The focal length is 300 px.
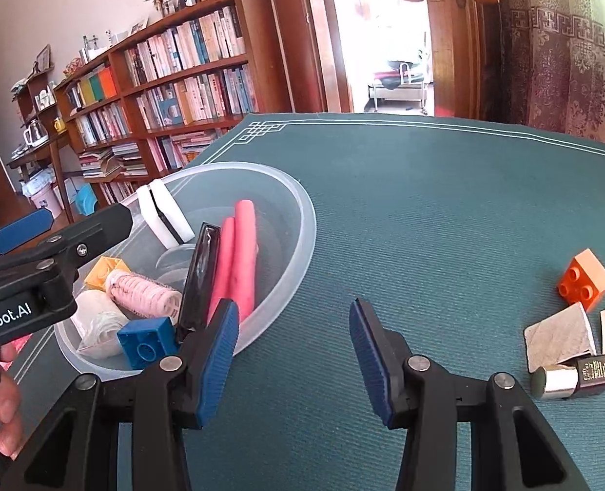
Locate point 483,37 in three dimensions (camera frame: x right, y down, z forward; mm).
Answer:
(431, -473, 473)

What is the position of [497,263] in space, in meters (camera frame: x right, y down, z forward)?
(0.141, 0.015, 0.183)

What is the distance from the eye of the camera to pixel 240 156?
388mm

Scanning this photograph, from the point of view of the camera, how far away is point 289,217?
21.7 cm

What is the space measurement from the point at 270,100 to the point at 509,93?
0.841 meters

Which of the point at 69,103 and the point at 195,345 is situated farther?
the point at 69,103

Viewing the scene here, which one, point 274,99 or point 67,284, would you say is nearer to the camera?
point 67,284

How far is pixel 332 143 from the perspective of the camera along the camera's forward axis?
365mm

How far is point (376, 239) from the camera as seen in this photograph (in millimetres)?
225

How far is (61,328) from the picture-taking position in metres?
0.157

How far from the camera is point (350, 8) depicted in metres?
1.969

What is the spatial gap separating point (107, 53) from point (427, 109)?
291.4cm

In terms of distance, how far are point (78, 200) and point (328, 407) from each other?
2603mm

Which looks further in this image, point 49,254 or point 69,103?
point 69,103

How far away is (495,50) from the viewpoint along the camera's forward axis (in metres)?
0.548

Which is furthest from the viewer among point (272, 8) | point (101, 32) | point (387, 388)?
point (101, 32)

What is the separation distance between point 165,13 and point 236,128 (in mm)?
1068

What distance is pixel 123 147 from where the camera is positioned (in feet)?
4.753

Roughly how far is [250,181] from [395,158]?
0.544 feet

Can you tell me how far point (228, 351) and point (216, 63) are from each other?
1193mm

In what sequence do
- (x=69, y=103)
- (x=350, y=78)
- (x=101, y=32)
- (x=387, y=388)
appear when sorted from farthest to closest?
(x=350, y=78) → (x=69, y=103) → (x=101, y=32) → (x=387, y=388)

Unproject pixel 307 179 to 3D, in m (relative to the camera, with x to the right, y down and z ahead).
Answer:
(0.006, -0.068, 0.308)

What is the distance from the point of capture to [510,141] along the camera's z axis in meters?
0.305
